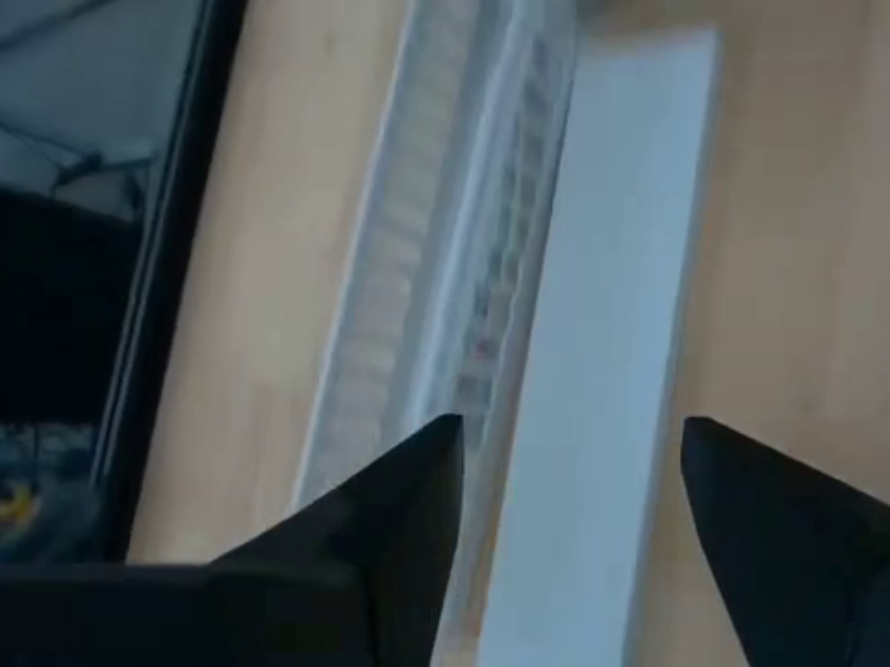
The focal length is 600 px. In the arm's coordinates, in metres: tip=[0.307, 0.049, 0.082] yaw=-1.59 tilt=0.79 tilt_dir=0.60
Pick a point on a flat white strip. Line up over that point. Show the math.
Flat white strip: at (596, 354)
Spot straight below the gripper: (696, 465)
Gap right in the image ≈ -0.030 m
Gap up in the image ≈ 0.036 m
Image right, in the arm's axes = (cos(yaw), sin(yaw)) = (cos(-1.59), sin(-1.59)) = (-0.019, -1.000)
Image up, in the arm's axes = (-sin(yaw), cos(yaw)) = (1.000, -0.019)
Move = gap right · image right + gap up · image up = -0.030 · (-0.019, -1.000) + 0.036 · (1.000, -0.019) = (0.037, 0.029) m
Goal = tip + move = (0.307, 0.049) + (0.037, 0.029) = (0.344, 0.078) m
Distance to move = √(0.037² + 0.029²) = 0.047 m
Already lined up (within 0.02 m)? 0.047 ≥ 0.02, so no
